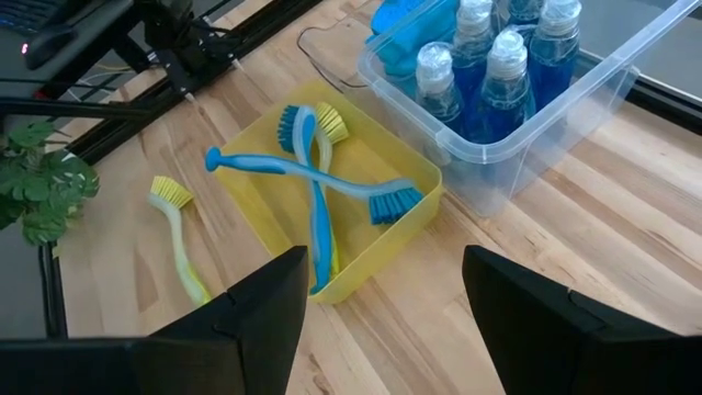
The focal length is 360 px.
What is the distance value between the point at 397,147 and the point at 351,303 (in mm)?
180

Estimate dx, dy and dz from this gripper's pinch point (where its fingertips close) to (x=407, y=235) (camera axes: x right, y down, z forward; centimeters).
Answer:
(4.3, 2.4, 27.3)

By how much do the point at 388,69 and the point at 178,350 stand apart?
14.18 inches

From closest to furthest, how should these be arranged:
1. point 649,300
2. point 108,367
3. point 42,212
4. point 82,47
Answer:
point 108,367
point 649,300
point 42,212
point 82,47

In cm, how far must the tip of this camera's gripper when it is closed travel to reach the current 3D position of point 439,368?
27.1

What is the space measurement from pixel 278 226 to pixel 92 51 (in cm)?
73.7

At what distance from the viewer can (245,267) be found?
17.62 inches

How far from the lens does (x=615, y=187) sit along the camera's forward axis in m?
0.36

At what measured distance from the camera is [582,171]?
14.99 inches

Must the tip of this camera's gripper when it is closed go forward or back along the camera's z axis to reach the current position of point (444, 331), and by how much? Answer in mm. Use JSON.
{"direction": "forward", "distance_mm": 235}

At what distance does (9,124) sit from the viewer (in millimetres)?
550

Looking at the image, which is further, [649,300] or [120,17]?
[120,17]

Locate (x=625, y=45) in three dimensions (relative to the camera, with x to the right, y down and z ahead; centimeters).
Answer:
(20.4, -11.4, 26.9)

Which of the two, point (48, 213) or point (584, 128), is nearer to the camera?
point (584, 128)

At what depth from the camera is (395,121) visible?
392mm

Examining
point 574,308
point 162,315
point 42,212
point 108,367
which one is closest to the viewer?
point 108,367

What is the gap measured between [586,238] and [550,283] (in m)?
0.33

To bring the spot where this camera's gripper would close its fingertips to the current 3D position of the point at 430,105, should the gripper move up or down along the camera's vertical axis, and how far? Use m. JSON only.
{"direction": "up", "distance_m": 0.098}

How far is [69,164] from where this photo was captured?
560mm

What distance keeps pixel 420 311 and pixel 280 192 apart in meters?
0.24

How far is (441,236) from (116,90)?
0.77 metres

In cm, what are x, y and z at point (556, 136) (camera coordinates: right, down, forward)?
(18.8, -5.6, 33.5)

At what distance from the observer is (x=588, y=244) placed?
13.56 inches

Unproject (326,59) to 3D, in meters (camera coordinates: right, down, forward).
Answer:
(-0.054, -0.232, 0.609)

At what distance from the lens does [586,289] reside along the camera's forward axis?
0.33 meters

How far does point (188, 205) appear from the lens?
20.85 inches

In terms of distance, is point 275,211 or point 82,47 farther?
point 82,47
